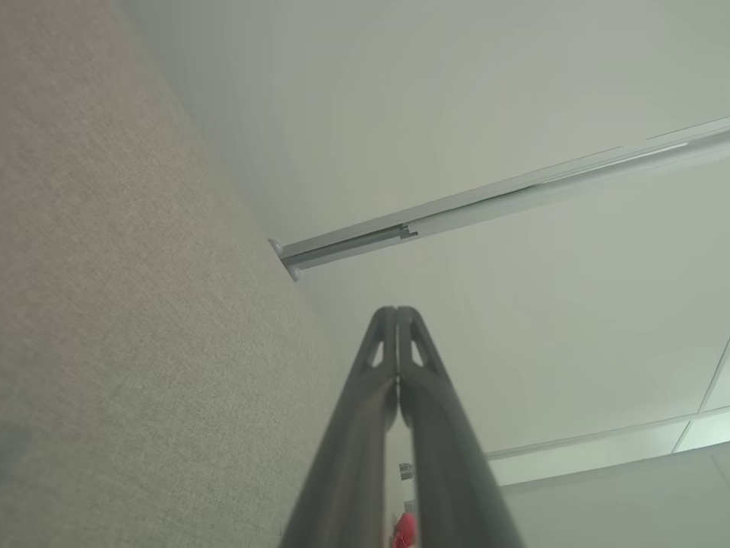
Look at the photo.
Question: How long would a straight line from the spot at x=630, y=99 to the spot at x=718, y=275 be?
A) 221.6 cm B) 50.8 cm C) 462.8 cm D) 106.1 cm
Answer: B

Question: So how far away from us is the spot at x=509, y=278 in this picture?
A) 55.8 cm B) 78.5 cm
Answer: B

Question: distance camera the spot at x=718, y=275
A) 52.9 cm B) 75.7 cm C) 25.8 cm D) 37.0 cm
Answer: B

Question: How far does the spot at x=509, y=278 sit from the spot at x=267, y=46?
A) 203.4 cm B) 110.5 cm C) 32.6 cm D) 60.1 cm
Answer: D

